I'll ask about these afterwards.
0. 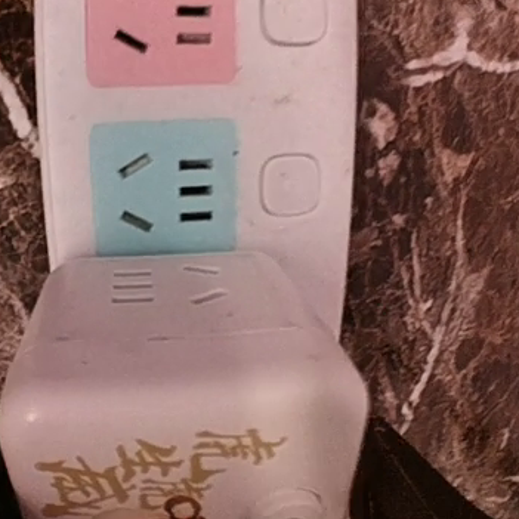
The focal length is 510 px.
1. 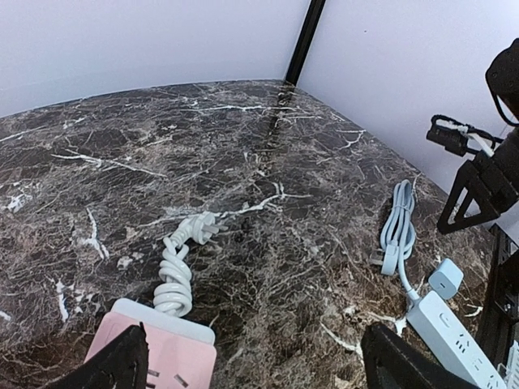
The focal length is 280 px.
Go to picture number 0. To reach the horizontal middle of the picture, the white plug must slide right.
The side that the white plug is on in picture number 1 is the right.
